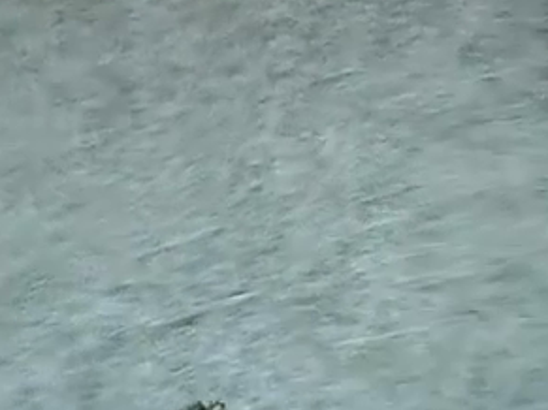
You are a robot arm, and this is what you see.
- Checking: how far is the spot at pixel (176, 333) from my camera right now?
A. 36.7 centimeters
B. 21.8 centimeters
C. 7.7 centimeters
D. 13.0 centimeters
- B
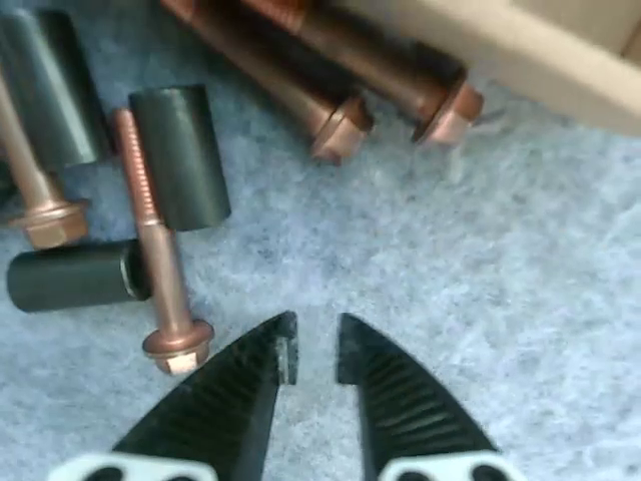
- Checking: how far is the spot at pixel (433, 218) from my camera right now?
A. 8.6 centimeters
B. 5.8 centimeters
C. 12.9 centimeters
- C
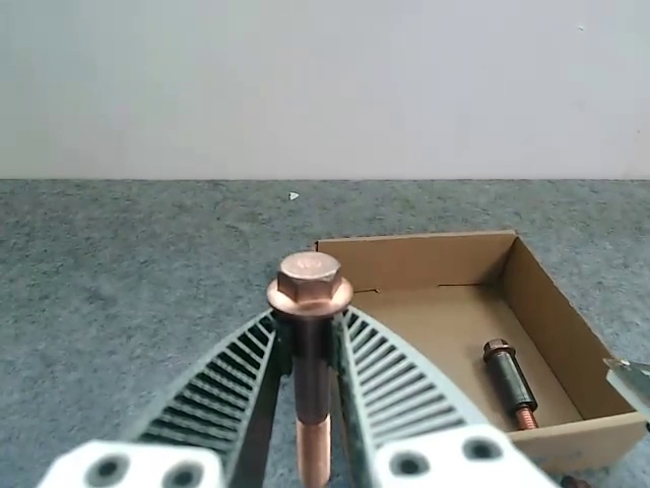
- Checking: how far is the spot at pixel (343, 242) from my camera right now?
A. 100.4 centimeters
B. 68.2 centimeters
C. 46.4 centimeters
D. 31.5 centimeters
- D
